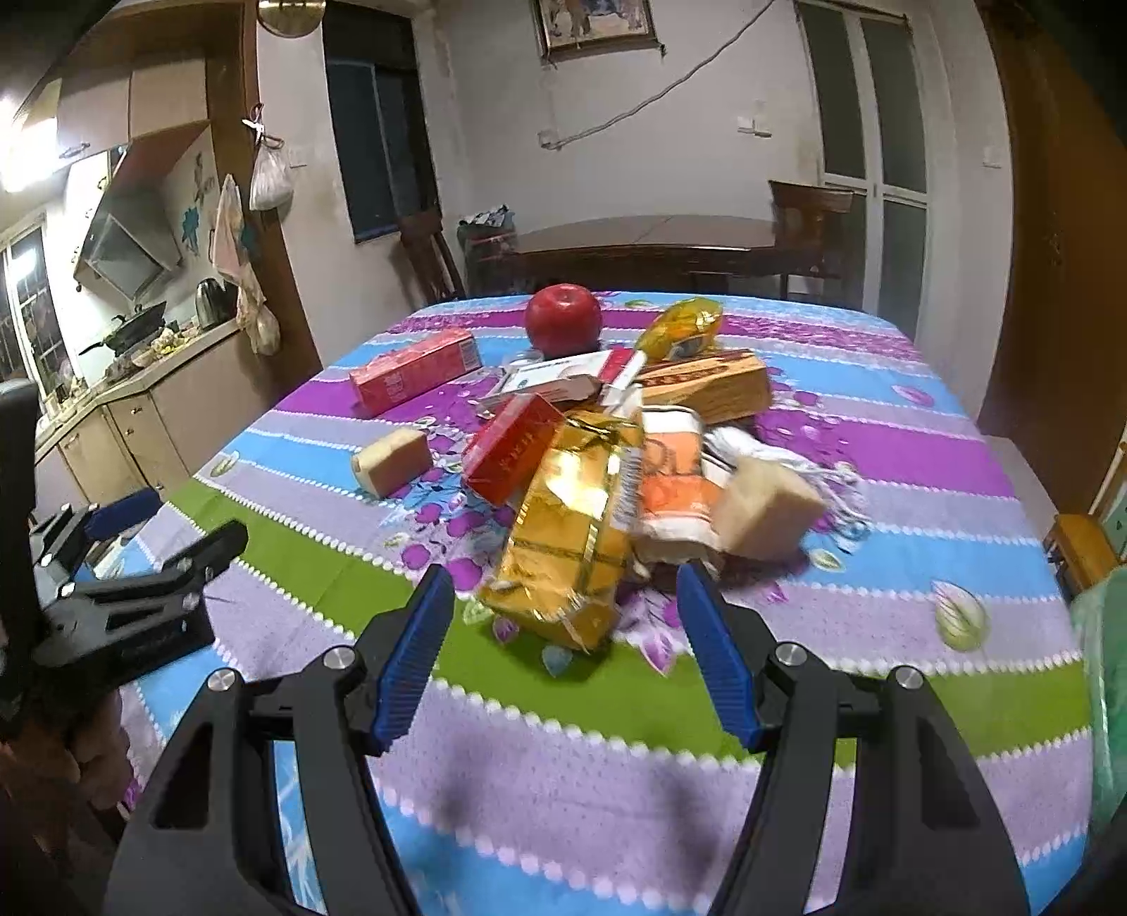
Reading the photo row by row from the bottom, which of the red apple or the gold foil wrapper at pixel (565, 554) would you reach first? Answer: the gold foil wrapper
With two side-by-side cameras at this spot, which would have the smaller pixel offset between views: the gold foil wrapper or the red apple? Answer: the red apple
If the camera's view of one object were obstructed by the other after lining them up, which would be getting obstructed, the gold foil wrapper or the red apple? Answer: the red apple
